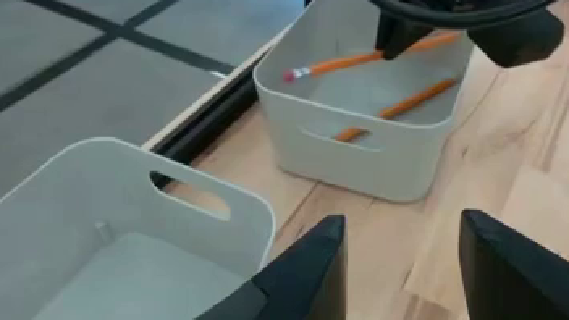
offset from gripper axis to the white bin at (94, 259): 18 centimeters to the left and 13 centimeters down.
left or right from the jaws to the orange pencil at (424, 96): Right.
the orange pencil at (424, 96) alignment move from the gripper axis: 5 centimeters to the right and 6 centimeters down.
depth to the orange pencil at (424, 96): 46 centimeters.
